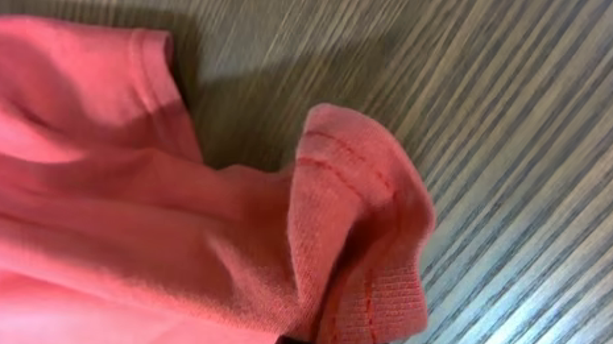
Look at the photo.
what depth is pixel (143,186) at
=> 17.6 centimetres
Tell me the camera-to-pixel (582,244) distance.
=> 13.9 centimetres
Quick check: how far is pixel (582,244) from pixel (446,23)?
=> 8.8 centimetres
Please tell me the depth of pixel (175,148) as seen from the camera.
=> 17.6 centimetres
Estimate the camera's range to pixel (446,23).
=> 13.2 centimetres
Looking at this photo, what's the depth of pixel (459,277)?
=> 16.0 centimetres
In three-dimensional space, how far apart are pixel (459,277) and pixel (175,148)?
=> 12.2 centimetres
